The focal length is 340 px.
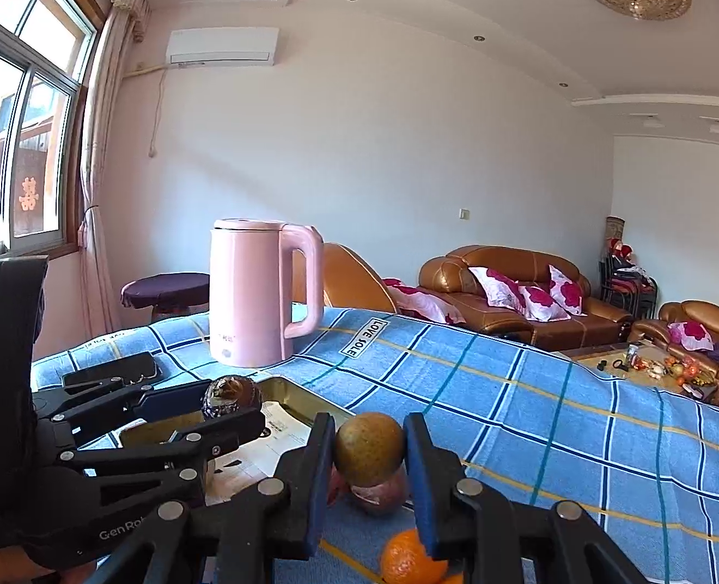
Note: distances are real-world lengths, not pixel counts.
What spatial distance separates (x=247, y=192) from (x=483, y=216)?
2.006m

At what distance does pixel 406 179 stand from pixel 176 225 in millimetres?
1756

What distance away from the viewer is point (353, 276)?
1334 mm

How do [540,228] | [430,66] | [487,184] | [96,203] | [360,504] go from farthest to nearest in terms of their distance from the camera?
1. [540,228]
2. [487,184]
3. [430,66]
4. [96,203]
5. [360,504]

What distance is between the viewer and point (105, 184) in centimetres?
180.9

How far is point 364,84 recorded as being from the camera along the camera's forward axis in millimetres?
2277

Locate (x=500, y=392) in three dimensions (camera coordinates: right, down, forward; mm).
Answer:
(182, 125, 389)

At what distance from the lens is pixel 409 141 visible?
98.12 inches

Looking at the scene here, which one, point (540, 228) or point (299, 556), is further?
point (540, 228)

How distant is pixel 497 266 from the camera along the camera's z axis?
265.2 centimetres

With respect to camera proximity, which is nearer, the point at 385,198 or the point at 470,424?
the point at 470,424

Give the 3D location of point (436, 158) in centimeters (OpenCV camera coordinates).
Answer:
(63.0, -113.5, 259.4)

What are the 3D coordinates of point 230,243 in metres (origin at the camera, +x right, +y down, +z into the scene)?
(-0.181, -0.073, 0.447)

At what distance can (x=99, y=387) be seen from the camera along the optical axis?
15.2 cm

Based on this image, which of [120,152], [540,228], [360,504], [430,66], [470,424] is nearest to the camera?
[360,504]

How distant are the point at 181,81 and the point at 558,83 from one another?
354.7 centimetres

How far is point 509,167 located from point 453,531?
3364mm

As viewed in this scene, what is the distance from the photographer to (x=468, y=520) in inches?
2.48

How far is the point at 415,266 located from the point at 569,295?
1466mm

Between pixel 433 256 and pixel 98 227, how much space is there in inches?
99.63

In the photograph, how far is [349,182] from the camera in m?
2.425

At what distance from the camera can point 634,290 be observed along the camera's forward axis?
107.85 inches

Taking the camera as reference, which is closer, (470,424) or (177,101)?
(470,424)
